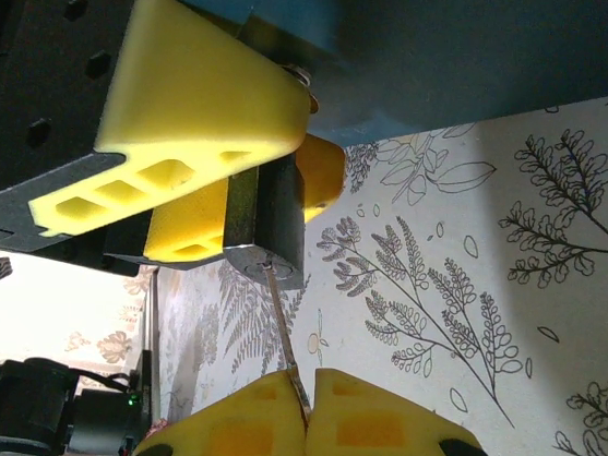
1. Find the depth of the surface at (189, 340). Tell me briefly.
The surface at (189, 340) lies at roughly 358mm from the camera.
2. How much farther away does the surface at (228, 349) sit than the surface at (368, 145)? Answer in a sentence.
Seen from the camera, the surface at (228, 349) lies further off than the surface at (368, 145) by about 90mm.
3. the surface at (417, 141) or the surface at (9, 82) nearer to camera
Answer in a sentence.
The surface at (417, 141) and the surface at (9, 82) differ in depth, and the closer of them is the surface at (9, 82).
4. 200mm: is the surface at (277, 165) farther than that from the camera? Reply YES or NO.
NO
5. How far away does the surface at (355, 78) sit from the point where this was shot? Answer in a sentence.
The camera sees the surface at (355, 78) at a depth of 101mm.
